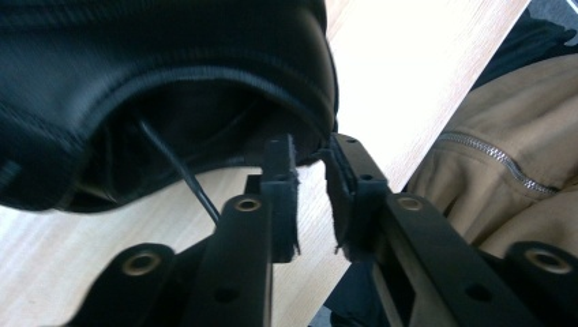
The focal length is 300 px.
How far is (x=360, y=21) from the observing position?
0.686 ft

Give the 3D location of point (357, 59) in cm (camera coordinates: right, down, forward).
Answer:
(4.9, -7.5, 21.1)

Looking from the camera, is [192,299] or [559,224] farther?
[559,224]

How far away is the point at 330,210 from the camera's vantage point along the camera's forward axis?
0.219 metres

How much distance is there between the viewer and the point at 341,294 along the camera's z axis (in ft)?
1.011

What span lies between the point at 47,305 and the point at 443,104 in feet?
1.018

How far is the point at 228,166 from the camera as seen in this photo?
19.1 cm

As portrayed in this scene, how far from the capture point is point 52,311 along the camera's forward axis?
7.53 inches

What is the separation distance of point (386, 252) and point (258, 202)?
0.121ft

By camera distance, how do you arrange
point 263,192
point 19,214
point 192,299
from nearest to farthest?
point 192,299 → point 263,192 → point 19,214

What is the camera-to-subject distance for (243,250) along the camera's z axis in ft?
0.201

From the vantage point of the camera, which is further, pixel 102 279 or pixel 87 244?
pixel 87 244

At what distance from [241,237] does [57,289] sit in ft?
0.654

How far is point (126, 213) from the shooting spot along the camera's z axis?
0.194 meters

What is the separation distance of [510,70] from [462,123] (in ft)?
0.343

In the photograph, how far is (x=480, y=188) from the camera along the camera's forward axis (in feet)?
0.751

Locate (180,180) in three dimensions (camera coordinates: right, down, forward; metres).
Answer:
(-0.071, 0.011, 0.194)

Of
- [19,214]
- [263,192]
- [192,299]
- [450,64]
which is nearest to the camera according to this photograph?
[192,299]

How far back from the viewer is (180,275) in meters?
0.062

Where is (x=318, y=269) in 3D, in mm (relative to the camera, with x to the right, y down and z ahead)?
(22, 79, 222)

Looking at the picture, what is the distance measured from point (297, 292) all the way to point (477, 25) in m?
0.245

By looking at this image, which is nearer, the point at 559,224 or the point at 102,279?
the point at 102,279

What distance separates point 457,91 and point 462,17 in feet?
0.184
